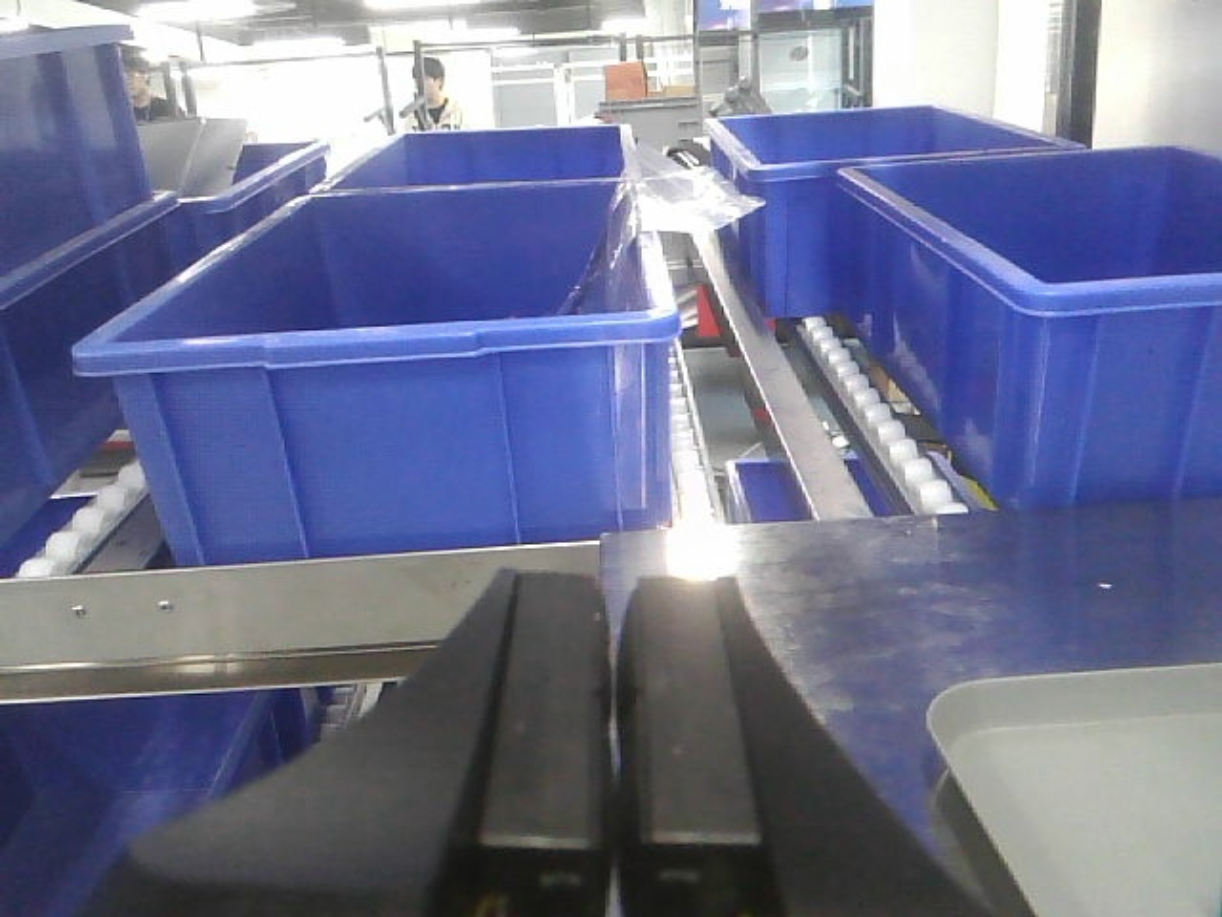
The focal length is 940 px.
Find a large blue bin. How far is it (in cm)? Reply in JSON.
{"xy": [384, 373], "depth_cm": 56.5}
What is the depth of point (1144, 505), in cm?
58.3
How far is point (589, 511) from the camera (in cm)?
61.1
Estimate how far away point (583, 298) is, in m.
0.963
